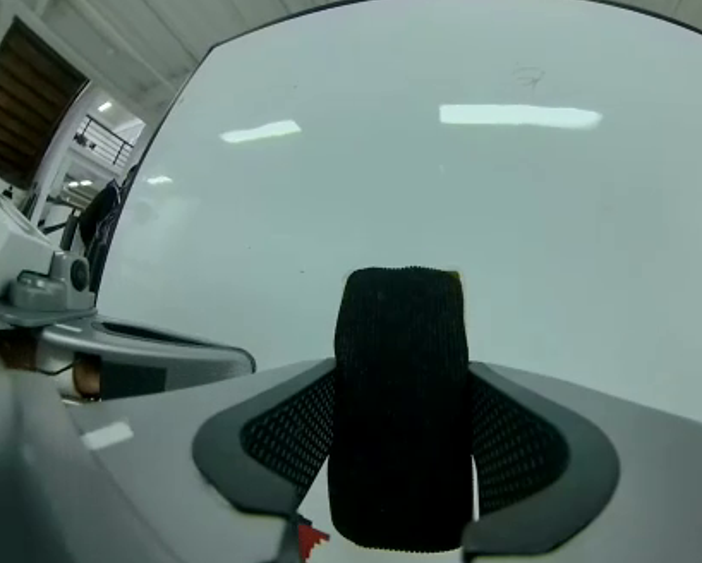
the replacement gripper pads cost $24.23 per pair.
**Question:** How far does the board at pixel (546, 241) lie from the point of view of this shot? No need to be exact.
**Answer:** 17 cm

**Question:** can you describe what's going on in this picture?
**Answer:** a gripper with two grey fingers is holding a dark, ribbed block in front of a large, glossy white panel. ceiling lights reflect off the panel, and part of an indoor space with another piece of grey equipment shows on the left.

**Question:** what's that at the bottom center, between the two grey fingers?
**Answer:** it's a dark, ribbed, fuzzy-looking block with rounded corners, held by the gripper.

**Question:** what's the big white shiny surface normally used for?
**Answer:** it's normally used for writing and drawing on with dry-erase markers.

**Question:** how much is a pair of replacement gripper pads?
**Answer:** a pair costs $24.23.

